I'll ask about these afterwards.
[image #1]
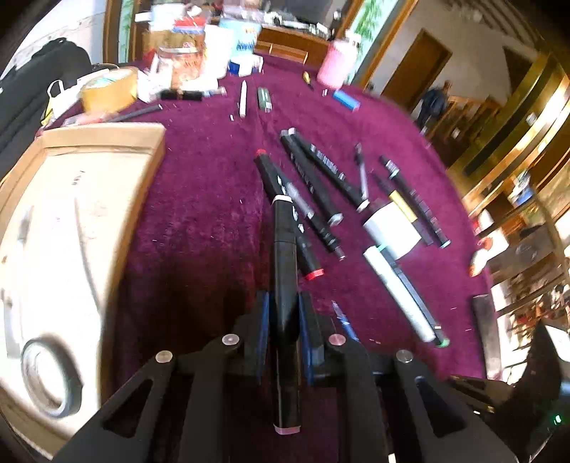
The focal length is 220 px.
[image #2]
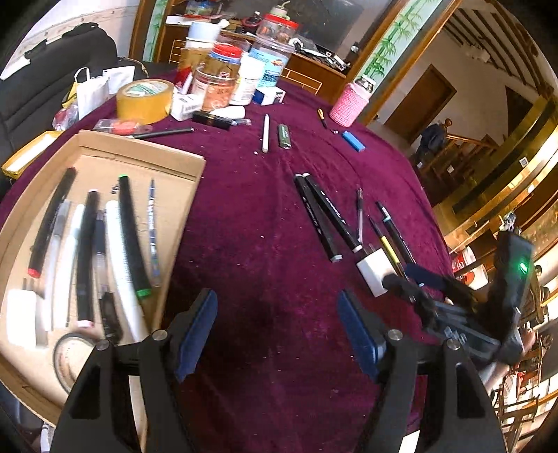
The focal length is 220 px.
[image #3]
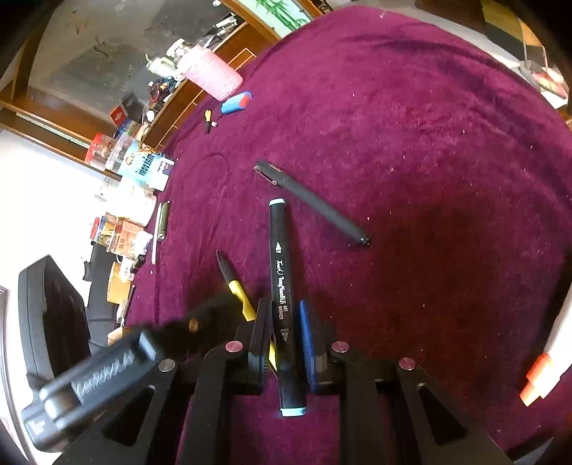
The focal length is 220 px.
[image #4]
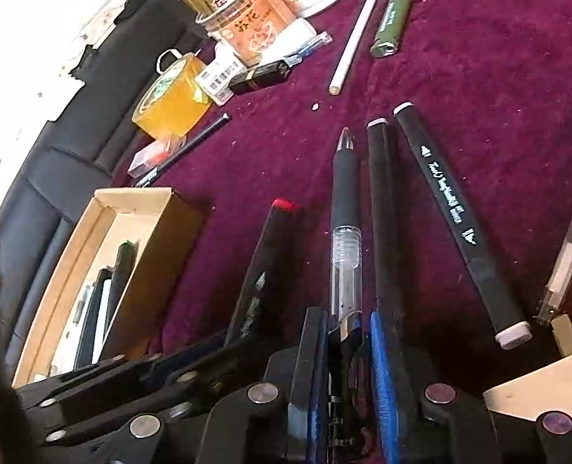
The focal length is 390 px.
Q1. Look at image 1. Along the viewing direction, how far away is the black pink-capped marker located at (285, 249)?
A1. 12.8 cm

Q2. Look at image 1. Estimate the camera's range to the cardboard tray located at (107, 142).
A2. 17.0 cm

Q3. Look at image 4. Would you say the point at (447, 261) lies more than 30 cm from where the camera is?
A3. No

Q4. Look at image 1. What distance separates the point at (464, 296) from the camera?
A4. 24.6 cm

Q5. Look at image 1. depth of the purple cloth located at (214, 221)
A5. 18.6 cm

